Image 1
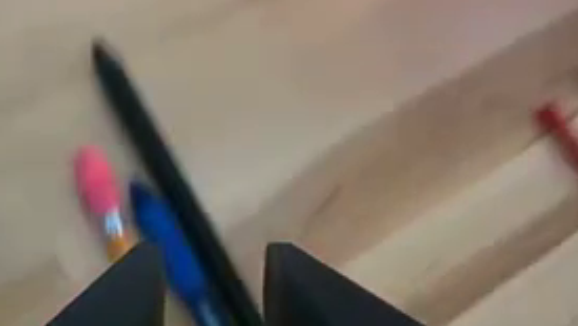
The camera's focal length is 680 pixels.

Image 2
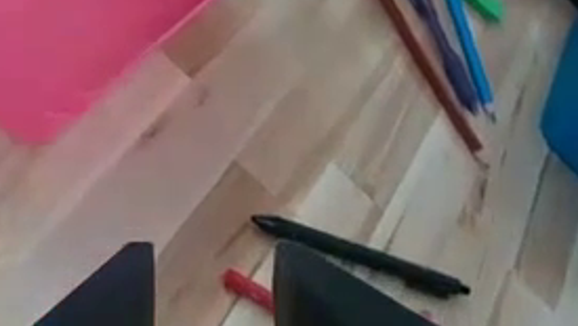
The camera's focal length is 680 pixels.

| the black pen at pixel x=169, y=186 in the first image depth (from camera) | 240 mm. |
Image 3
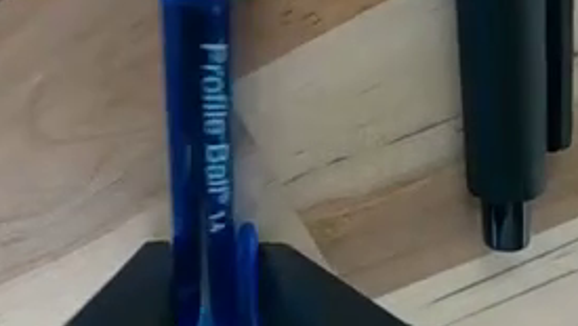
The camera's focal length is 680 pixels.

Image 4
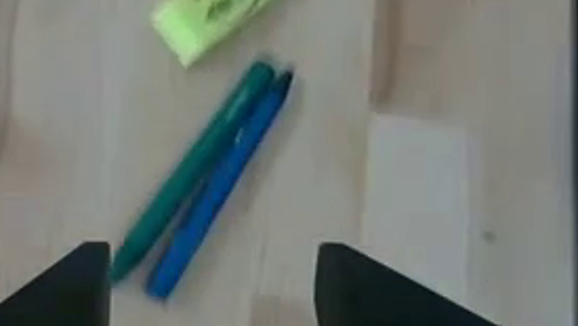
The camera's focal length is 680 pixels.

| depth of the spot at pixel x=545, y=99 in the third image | 93 mm. |
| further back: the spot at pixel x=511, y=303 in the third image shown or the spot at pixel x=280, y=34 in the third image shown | The spot at pixel x=511, y=303 in the third image shown. |
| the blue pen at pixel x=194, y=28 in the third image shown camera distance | 82 mm. |
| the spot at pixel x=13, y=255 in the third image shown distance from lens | 101 mm. |
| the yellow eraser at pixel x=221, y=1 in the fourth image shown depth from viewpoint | 222 mm. |
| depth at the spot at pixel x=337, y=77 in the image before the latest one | 91 mm. |
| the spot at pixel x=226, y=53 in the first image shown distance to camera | 260 mm. |
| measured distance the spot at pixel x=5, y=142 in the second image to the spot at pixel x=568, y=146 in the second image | 398 mm. |
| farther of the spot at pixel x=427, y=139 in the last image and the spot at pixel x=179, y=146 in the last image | The spot at pixel x=427, y=139 in the last image. |
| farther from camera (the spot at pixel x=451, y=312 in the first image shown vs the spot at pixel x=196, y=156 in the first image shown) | The spot at pixel x=451, y=312 in the first image shown. |
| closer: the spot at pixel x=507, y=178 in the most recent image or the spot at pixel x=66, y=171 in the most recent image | The spot at pixel x=66, y=171 in the most recent image. |
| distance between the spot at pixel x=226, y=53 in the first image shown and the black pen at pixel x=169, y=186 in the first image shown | 57 mm. |
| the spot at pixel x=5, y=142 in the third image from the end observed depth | 284 mm. |
